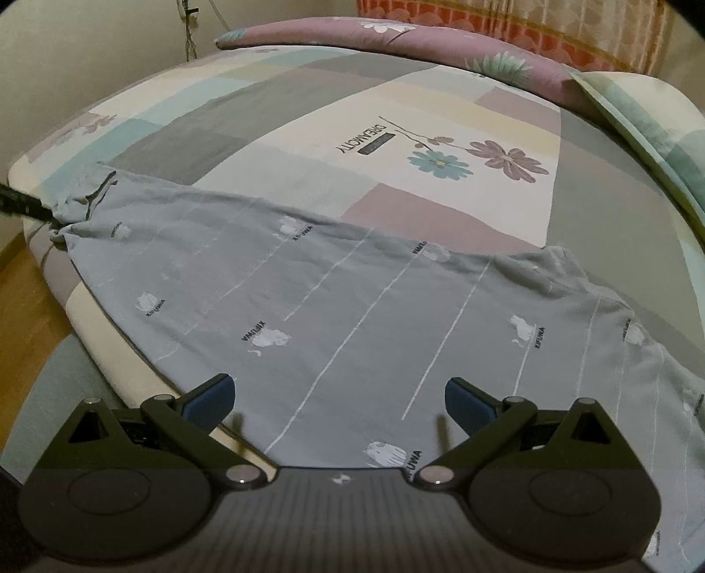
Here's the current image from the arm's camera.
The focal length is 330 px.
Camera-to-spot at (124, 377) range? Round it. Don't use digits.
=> eighteen centimetres
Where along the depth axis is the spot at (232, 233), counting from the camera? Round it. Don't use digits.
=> twenty-five centimetres
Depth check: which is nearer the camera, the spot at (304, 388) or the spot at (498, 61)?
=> the spot at (304, 388)
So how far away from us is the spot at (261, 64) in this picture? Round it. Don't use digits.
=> sixty-eight centimetres
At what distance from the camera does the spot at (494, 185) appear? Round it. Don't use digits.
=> thirty-two centimetres
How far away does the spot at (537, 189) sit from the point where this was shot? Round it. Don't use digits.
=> thirty-two centimetres
